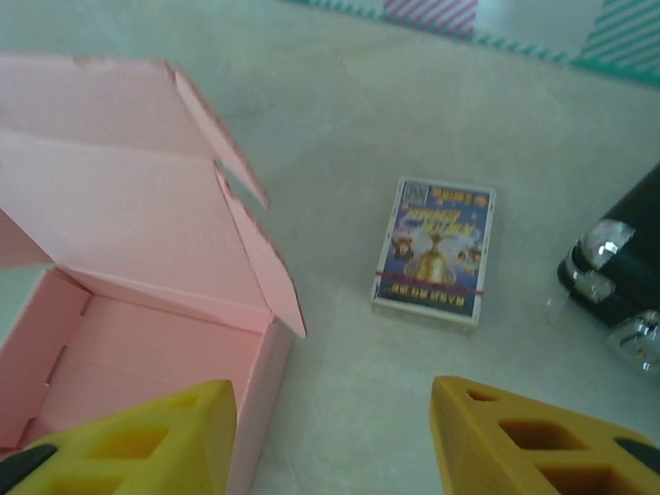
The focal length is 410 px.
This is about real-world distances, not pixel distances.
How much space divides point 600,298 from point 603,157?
0.12 m

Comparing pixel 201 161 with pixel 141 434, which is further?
pixel 201 161

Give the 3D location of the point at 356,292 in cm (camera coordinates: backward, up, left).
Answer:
(-25.4, -2.7, -1.9)

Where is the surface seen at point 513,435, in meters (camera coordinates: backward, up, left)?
(-0.071, -0.033, -0.033)

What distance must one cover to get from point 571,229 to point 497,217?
0.04 metres

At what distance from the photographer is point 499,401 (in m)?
0.08

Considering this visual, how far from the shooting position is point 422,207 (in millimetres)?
251

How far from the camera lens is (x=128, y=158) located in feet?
0.47

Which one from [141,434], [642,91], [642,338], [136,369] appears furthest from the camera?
[642,91]

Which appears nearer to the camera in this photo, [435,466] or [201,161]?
[201,161]

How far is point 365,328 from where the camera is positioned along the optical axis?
0.24 metres

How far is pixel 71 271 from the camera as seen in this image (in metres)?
0.25

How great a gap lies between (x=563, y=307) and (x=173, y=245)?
213mm

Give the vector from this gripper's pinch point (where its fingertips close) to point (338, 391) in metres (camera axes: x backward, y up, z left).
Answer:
(-0.137, -0.046, -0.006)

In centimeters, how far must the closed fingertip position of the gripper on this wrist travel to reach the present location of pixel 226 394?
2.4

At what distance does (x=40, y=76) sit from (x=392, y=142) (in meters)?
0.23

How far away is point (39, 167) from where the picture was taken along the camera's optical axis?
16.4cm

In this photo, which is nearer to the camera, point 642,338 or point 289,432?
point 642,338

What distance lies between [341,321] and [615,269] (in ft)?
0.47

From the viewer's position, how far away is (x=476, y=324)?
0.22 m

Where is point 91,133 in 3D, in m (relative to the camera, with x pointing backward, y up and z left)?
(-0.138, 0.040, 0.080)

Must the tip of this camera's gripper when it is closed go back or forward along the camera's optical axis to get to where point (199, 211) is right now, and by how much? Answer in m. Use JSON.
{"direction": "forward", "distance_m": 0.065}

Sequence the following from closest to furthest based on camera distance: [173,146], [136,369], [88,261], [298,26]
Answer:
[173,146]
[88,261]
[136,369]
[298,26]

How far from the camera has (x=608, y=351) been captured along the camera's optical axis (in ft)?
0.71

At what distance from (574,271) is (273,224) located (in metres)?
0.18

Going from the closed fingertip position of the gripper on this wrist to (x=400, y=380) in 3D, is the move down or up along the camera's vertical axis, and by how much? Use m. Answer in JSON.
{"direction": "down", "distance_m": 0.039}

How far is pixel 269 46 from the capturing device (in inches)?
14.61
